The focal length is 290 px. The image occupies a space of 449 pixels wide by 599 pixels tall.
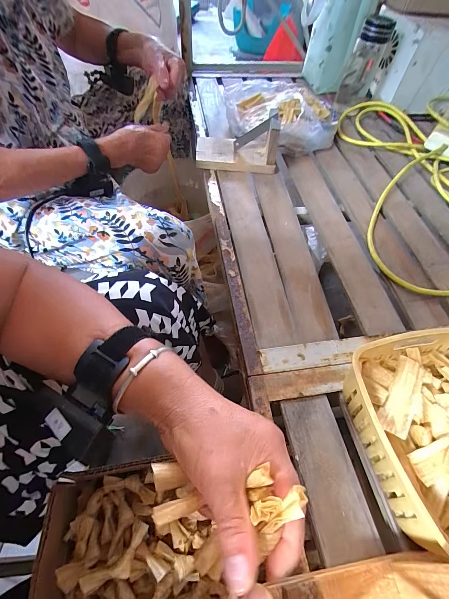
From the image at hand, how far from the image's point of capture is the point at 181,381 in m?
0.220

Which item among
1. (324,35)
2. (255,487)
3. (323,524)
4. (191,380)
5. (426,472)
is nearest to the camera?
(255,487)

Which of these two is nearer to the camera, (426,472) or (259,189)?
(426,472)

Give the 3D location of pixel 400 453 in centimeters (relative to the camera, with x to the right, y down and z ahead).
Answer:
(16.2, 14.2, 26.4)

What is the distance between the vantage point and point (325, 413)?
13.17 inches

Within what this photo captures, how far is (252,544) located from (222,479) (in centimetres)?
3.6

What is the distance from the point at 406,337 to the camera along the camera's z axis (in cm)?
30.8

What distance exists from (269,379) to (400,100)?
0.794m

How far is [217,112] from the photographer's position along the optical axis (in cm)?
69.0

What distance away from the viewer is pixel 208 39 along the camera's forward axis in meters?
1.585

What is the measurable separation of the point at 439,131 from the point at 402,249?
0.329m

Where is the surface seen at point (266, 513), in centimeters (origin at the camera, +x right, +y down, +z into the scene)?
(2.4, 12.2, 16.4)

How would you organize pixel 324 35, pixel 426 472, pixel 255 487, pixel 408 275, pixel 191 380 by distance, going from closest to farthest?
pixel 255 487 → pixel 191 380 → pixel 426 472 → pixel 408 275 → pixel 324 35

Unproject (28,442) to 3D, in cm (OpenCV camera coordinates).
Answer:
(-20.2, 14.8, 29.5)

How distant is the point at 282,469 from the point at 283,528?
0.032m

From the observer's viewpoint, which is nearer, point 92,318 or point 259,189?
point 92,318

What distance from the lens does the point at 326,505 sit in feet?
0.921

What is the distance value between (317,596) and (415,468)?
0.129 meters

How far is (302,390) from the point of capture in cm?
34.9

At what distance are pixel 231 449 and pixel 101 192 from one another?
458 millimetres

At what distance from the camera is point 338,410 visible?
2.221 feet

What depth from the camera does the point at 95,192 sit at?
1.568 ft

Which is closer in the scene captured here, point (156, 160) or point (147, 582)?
point (147, 582)
